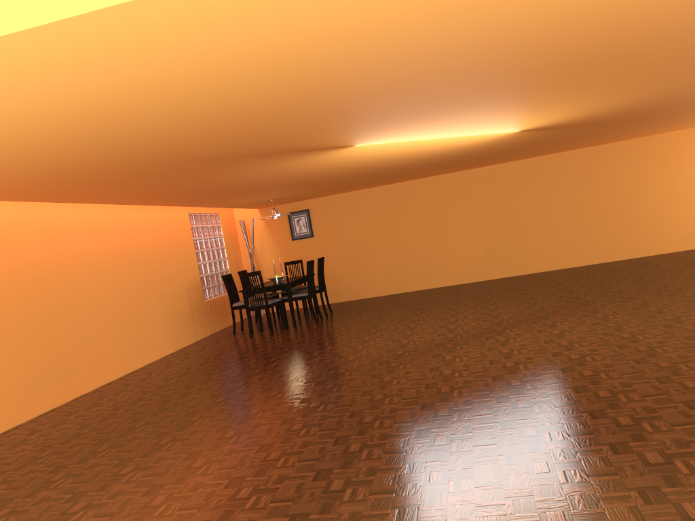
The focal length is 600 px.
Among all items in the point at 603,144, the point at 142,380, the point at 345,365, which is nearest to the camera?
the point at 345,365

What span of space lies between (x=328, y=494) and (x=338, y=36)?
1781 millimetres

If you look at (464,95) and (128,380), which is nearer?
(464,95)

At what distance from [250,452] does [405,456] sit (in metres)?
0.90

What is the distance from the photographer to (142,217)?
709 centimetres

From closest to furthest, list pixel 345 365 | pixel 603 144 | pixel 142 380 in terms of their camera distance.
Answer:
pixel 345 365 → pixel 142 380 → pixel 603 144

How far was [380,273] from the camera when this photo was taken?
954cm

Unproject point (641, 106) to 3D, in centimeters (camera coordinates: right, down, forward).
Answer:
(256, -134, 524)

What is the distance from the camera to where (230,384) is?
4.93 m

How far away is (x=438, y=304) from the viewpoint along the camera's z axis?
753 cm

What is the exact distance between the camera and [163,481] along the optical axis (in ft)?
9.71

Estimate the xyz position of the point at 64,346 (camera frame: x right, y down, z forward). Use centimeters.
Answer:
(-255, 78, 543)

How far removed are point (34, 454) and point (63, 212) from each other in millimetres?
2625

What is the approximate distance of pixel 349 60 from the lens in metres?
2.36

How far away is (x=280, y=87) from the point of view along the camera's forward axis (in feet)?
8.49

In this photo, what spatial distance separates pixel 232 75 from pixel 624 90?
312 cm

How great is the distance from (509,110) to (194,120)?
91.7 inches

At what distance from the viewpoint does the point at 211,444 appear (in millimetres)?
3411

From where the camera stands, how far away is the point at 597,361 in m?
3.74

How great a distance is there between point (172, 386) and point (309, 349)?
4.46ft

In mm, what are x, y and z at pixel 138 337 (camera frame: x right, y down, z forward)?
(-2295, 847, 6617)

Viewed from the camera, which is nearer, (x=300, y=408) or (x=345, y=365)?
(x=300, y=408)

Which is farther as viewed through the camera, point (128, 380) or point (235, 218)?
point (235, 218)
